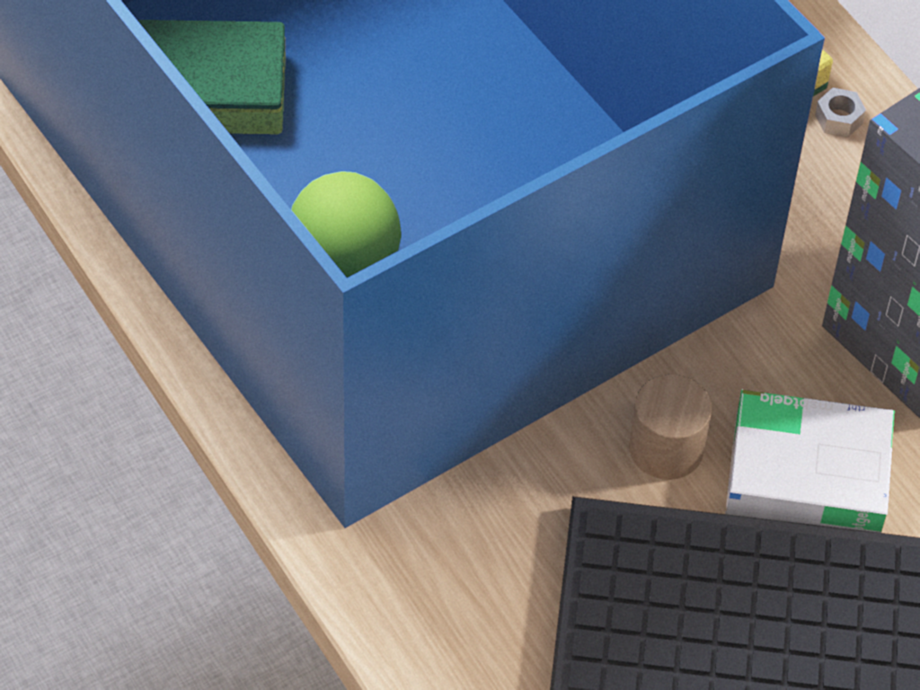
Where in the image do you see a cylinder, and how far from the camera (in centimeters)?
[669,427], 153.2 centimeters

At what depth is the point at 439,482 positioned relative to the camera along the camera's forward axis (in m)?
1.558

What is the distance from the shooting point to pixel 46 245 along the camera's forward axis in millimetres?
2433

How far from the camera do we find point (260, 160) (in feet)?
5.518

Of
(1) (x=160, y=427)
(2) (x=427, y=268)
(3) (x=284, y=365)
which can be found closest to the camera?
(2) (x=427, y=268)

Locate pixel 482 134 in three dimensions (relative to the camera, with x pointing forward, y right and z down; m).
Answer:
(1.699, 0.014, -0.128)

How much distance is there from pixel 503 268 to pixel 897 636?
29.3 cm

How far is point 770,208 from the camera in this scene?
1567 millimetres

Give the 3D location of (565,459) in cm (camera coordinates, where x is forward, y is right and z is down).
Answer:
(156.9, 5.9, 6.4)

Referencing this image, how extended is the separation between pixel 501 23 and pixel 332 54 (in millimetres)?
108

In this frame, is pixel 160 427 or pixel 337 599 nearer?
pixel 337 599

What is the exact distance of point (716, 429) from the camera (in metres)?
1.584

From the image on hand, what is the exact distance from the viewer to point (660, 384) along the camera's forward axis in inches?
60.94

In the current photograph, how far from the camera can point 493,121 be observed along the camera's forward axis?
1705 mm

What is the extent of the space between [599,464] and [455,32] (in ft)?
1.066

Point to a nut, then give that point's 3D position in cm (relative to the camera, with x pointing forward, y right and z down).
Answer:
[843, 103], at (171.7, 23.5, -14.8)

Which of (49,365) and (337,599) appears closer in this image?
(337,599)

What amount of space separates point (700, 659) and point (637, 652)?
3.3 centimetres

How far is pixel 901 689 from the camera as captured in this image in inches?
57.99
